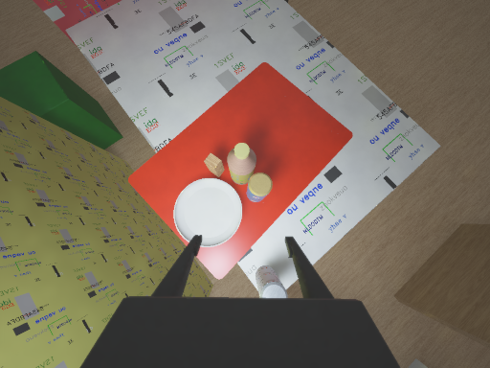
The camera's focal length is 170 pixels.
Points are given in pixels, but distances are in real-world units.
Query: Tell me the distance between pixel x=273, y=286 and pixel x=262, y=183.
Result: around 20.2 cm
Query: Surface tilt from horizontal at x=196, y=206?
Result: around 0°
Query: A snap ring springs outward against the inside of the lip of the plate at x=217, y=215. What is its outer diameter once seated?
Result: around 17.9 cm
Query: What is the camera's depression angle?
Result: around 78°
